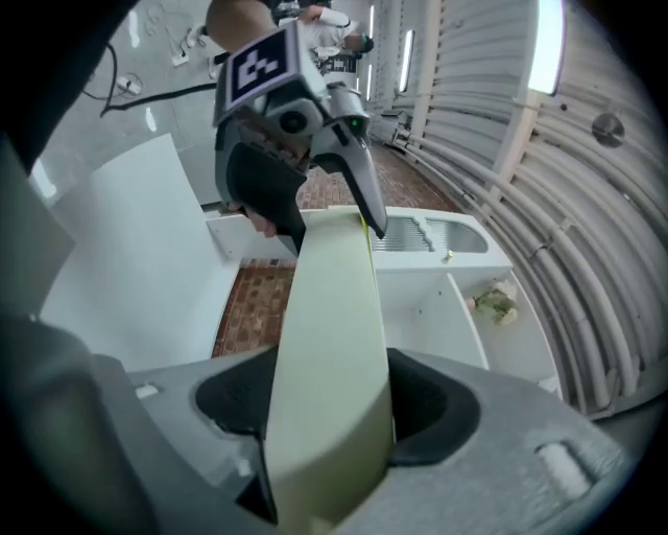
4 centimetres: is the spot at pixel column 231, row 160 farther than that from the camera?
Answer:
Yep
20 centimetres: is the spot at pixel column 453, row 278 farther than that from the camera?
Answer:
Yep
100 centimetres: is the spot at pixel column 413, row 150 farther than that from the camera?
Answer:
Yep
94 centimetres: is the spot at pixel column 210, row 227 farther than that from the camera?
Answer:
Nope
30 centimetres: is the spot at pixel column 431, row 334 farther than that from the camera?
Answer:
Yep
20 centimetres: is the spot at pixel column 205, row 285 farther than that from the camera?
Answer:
Yep
